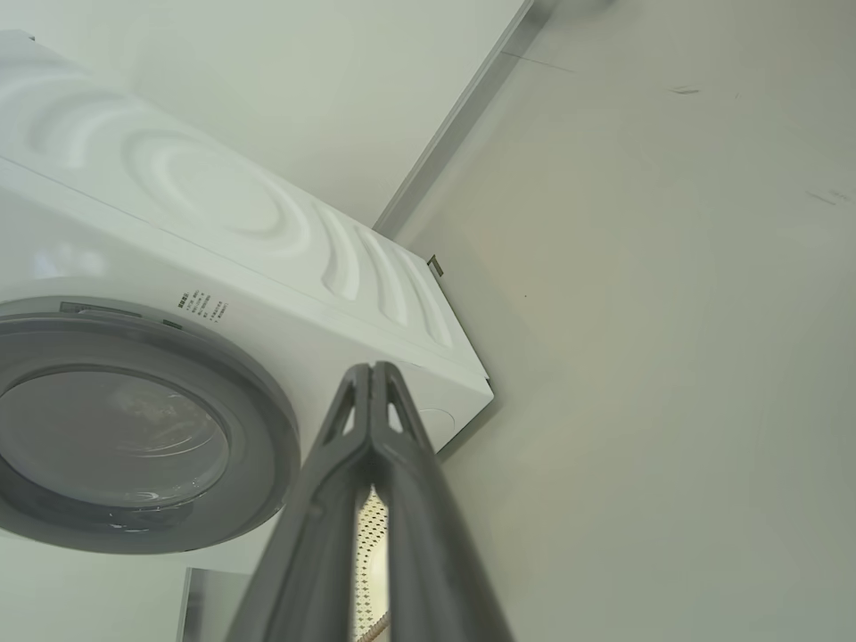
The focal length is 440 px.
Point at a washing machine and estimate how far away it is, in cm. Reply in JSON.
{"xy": [102, 306], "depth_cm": 45.1}
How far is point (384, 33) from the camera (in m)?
0.918
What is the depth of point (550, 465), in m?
0.548
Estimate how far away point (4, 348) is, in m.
0.416
